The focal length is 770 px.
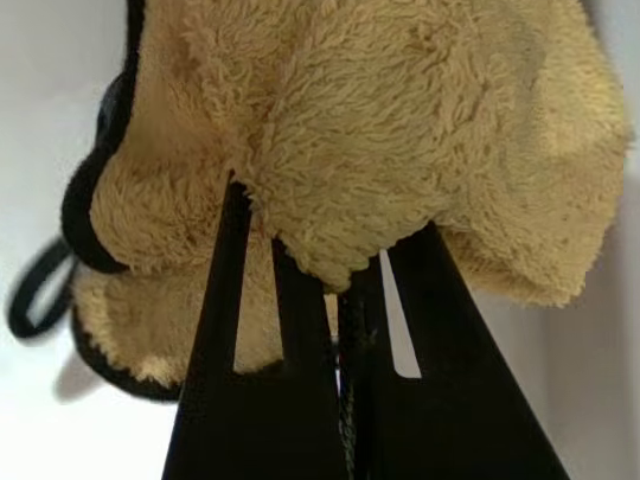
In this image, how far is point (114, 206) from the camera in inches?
5.61

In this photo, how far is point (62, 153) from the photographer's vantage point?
25.0cm

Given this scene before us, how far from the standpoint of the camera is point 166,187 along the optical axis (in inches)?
5.40

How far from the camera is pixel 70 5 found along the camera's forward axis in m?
0.240

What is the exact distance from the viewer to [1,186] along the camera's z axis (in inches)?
9.97

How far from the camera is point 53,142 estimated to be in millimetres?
250

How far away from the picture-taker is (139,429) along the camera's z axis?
0.267m
